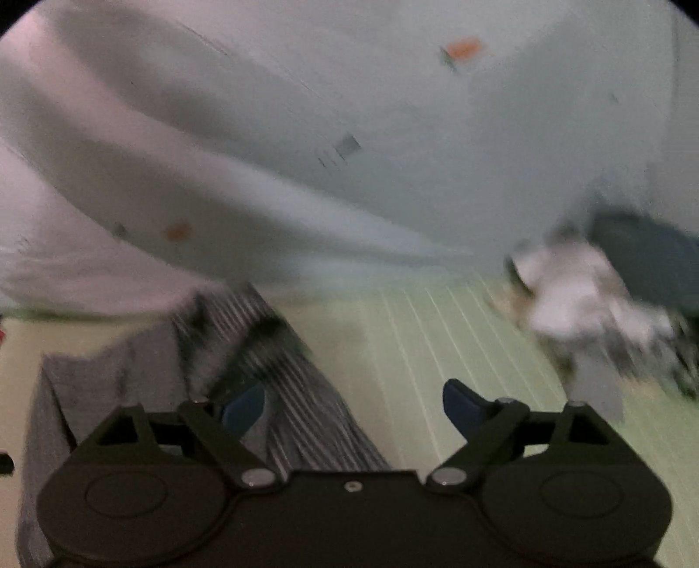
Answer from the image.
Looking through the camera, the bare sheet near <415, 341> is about 17.3 in away.
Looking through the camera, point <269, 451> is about 11.2 in away.
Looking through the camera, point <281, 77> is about 12.4 in away.
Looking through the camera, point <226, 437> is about 2.7 in away.
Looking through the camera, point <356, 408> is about 13.7 in away.
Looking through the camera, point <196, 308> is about 16.5 in away.
